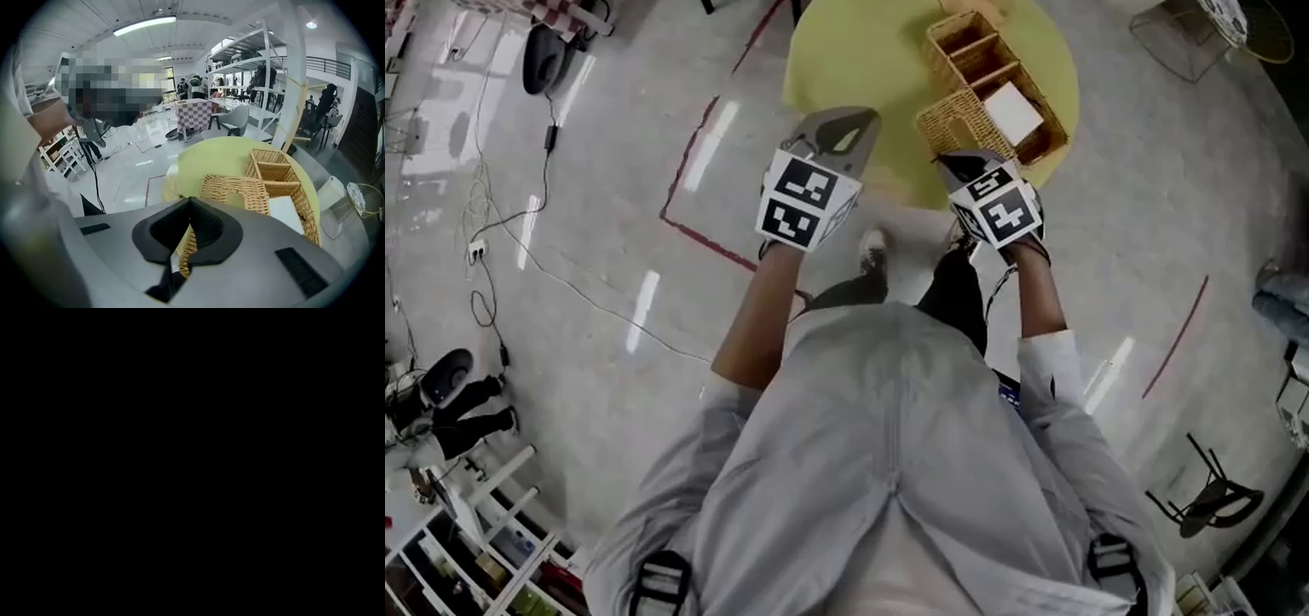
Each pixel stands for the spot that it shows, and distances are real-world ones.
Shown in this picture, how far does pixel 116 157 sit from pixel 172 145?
1.341 meters

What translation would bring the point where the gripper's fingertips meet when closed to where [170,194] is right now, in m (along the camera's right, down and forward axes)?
(-0.056, 0.075, 0.152)

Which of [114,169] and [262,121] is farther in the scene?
[114,169]

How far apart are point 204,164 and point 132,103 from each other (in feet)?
0.995

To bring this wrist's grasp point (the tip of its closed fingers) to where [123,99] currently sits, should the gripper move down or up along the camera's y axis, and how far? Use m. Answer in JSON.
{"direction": "up", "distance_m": 0.125}

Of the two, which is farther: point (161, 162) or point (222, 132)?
point (161, 162)

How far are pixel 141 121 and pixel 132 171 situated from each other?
10.400ft

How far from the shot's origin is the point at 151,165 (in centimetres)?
148.0

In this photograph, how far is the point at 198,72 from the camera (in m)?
4.378

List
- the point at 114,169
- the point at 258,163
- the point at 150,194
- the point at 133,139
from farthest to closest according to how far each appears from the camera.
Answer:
the point at 133,139 → the point at 114,169 → the point at 150,194 → the point at 258,163

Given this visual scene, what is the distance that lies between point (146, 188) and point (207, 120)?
159.0 centimetres

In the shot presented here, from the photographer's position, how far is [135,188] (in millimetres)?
1142

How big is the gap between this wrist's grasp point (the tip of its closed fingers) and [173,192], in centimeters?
17.8

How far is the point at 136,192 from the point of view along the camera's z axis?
43.00 inches

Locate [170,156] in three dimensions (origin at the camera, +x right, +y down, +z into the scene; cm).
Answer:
(-37.5, 7.5, 162.4)

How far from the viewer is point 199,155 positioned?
39.7cm

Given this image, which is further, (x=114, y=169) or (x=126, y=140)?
(x=126, y=140)

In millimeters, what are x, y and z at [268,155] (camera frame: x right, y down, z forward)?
(265, 8, 256)

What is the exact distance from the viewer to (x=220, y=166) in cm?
33.8

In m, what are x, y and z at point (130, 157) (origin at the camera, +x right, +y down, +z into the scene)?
(-1.295, 0.100, 1.721)

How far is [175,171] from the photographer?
0.337 metres

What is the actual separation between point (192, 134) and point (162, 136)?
77.5cm

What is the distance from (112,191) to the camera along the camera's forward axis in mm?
1110

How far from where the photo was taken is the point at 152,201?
1.001 m

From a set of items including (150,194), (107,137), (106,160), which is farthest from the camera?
(107,137)

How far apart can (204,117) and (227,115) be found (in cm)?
60.9

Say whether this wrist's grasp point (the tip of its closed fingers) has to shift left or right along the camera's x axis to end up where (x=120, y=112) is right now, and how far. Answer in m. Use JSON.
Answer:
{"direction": "left", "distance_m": 0.114}
